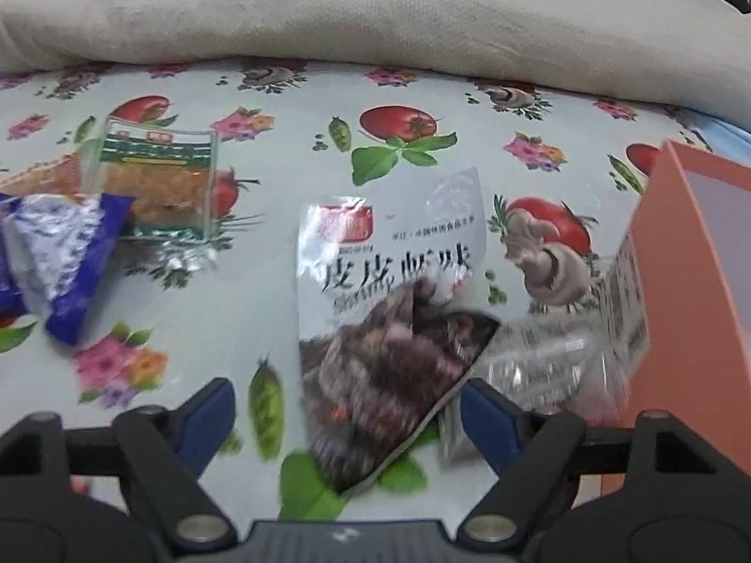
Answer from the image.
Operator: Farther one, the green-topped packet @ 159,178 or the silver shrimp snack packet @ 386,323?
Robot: The green-topped packet, it's more distant.
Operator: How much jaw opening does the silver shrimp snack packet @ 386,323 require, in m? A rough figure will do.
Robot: About 0.10 m across.
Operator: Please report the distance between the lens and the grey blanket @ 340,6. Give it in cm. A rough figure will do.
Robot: About 46 cm from the camera.
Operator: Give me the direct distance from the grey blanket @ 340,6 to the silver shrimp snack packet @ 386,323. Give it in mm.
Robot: The distance is about 380 mm.
